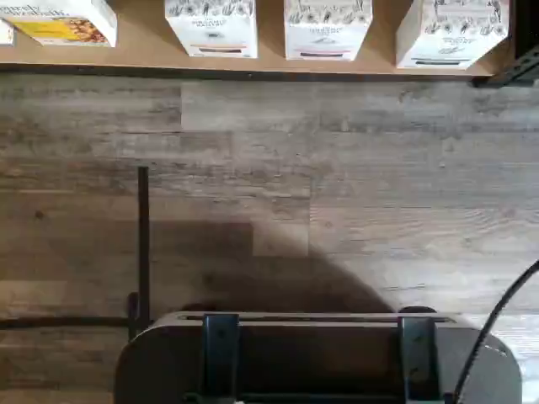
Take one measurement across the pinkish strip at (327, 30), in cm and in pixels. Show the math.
Physical size ~ 11.8 cm
Endpoints: (285, 30), (367, 30)
Apparent size = 367 - 285 = 82 px
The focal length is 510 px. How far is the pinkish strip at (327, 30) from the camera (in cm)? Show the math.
Distance = focal length * physical size / apparent size = 510 * 11.8 / 82 = 73.4 cm
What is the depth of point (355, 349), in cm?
62.1
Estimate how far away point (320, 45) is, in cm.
79.8
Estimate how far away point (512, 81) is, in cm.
91.7
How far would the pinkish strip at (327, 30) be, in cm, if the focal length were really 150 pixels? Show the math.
Distance = focal length * physical size / apparent size = 150 * 11.8 / 82 = 21.6 cm
